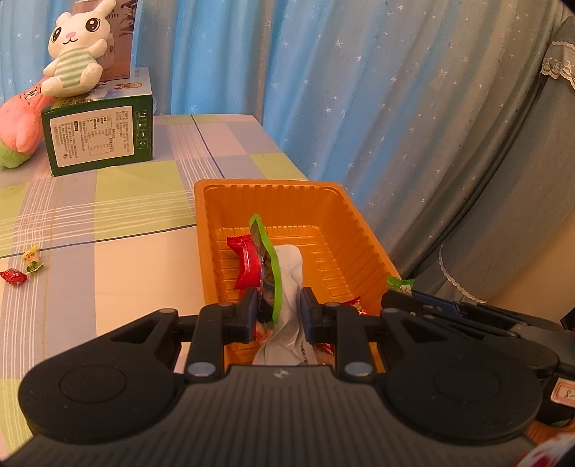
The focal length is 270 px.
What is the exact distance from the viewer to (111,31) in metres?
0.327

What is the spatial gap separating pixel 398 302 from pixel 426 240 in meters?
1.201

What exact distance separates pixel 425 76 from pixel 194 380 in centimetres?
99.1

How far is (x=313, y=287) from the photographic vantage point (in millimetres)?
337

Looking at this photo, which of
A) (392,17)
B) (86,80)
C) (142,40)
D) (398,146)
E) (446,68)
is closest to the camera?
(86,80)

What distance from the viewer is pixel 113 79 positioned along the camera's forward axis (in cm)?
40.2

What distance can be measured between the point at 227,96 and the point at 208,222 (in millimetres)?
551

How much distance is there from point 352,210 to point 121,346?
1.115 ft

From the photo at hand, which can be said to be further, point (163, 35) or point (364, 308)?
point (163, 35)

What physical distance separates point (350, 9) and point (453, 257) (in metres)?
1.050

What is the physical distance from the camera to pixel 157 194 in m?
0.385

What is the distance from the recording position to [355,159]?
964 mm

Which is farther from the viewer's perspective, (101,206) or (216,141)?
(216,141)

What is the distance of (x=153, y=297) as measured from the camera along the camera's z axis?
270mm

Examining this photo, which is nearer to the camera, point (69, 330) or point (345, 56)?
point (69, 330)

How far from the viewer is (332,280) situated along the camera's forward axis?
13.86 inches

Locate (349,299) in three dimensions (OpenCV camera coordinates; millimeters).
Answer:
(89, 93, 332)

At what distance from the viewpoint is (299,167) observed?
2.985ft

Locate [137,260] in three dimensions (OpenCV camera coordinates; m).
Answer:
(-0.176, 0.040, 0.296)

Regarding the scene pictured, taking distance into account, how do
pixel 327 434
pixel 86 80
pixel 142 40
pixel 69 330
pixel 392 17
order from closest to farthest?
pixel 327 434 < pixel 69 330 < pixel 86 80 < pixel 142 40 < pixel 392 17

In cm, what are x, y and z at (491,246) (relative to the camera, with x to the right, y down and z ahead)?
(85.1, 7.5, 83.5)

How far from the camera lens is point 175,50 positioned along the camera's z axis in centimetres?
54.2

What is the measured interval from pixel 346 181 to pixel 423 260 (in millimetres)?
666
